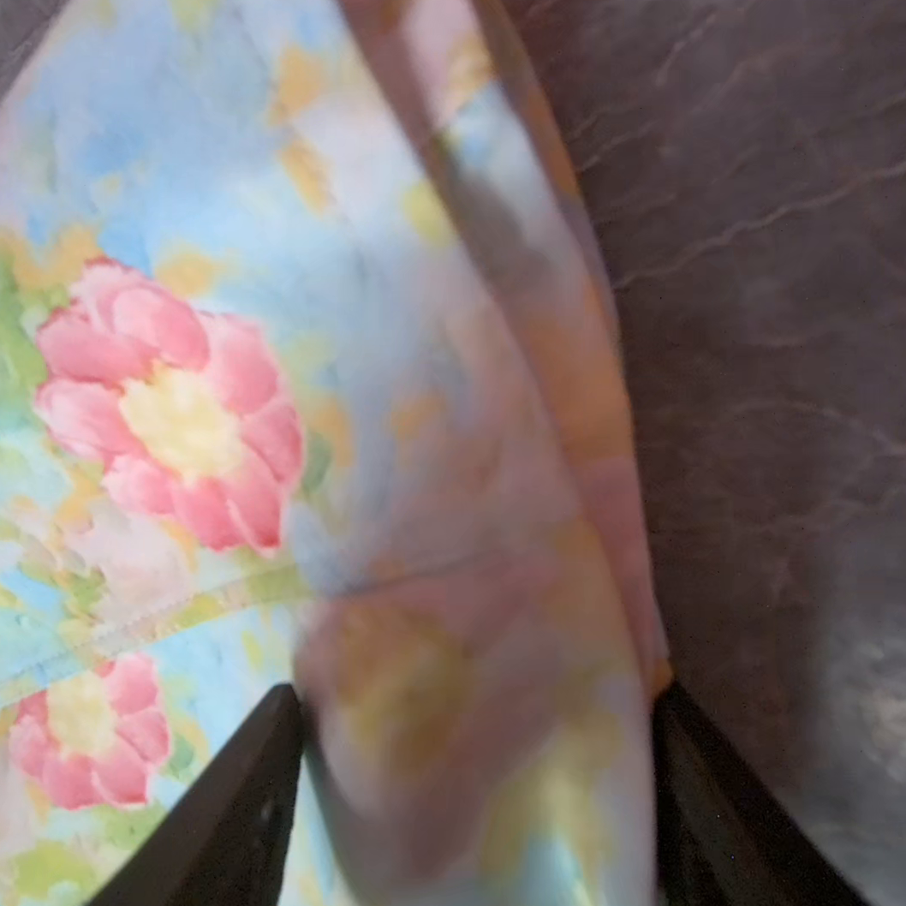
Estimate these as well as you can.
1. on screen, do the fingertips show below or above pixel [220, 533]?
Below.
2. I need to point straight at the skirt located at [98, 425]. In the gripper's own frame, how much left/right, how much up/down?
Left: 6.3 cm, then up: 3.6 cm.
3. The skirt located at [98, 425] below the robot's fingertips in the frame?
No.
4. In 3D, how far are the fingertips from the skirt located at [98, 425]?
7.8 cm.
